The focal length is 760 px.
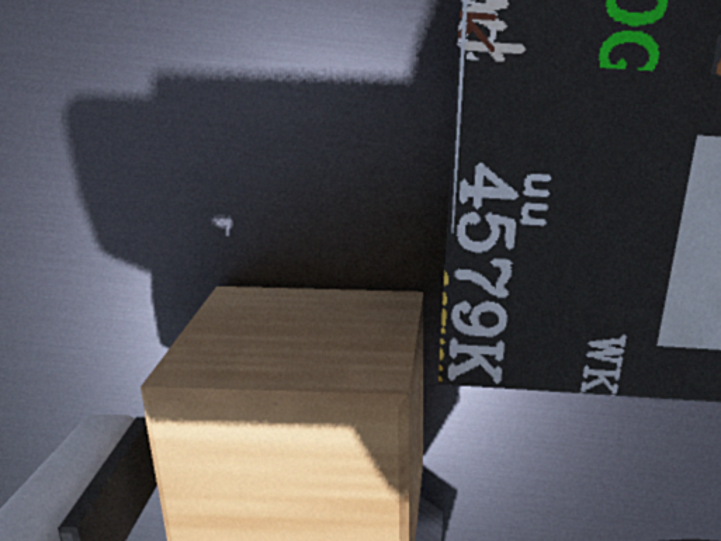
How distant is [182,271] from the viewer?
0.411 feet

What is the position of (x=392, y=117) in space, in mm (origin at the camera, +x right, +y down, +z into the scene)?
(5, -22, 111)

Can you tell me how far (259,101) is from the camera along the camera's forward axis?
113mm

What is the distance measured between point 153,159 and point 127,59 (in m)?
0.01

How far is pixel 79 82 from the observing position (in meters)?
0.12

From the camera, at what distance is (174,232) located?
0.12 m

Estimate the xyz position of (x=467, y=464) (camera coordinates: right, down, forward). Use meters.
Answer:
(0.019, 0.034, 0.133)

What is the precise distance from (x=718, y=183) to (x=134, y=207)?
0.277 feet

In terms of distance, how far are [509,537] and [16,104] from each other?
0.11 m

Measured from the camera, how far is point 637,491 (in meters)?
0.13

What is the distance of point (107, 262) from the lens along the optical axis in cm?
12.6

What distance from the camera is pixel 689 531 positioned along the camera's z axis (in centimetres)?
13.2

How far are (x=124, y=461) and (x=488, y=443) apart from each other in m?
0.06

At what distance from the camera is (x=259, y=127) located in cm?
11.4

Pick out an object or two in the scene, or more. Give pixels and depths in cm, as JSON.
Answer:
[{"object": "block", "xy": [291, 440], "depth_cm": 9.5}, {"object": "box", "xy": [703, 200], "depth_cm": 8.9}]
